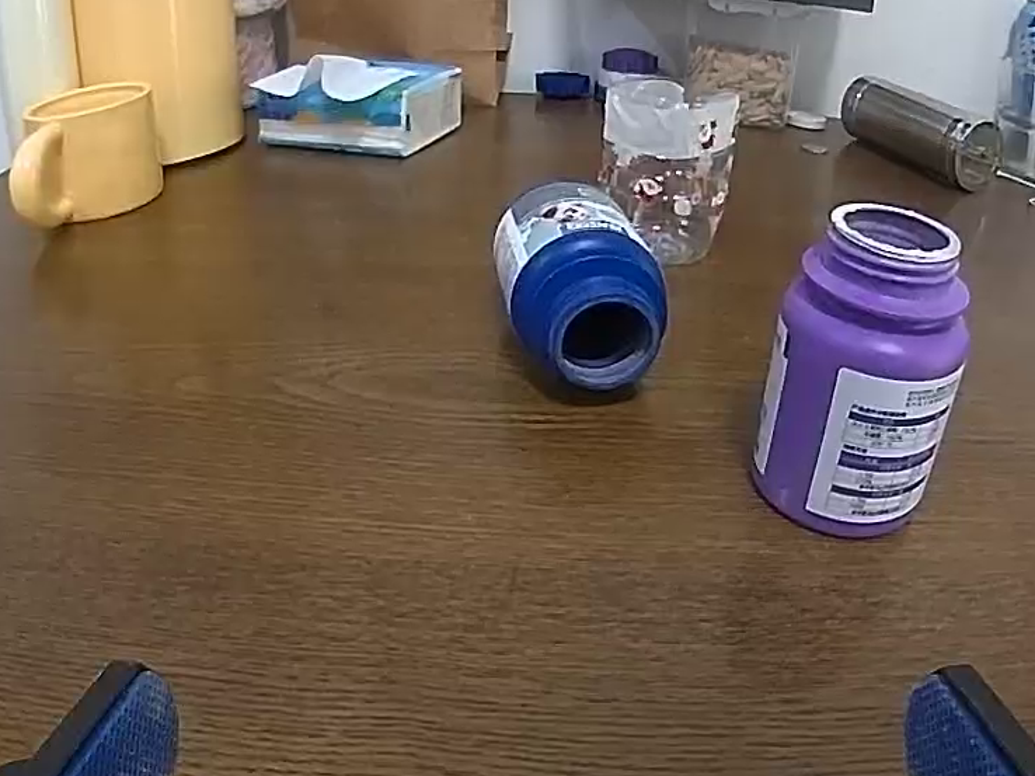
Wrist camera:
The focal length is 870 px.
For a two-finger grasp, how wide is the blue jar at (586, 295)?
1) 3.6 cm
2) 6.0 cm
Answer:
2)
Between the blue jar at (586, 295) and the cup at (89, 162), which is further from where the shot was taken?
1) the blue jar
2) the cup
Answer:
2)
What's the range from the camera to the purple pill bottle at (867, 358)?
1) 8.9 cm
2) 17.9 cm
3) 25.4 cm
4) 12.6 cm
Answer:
3)
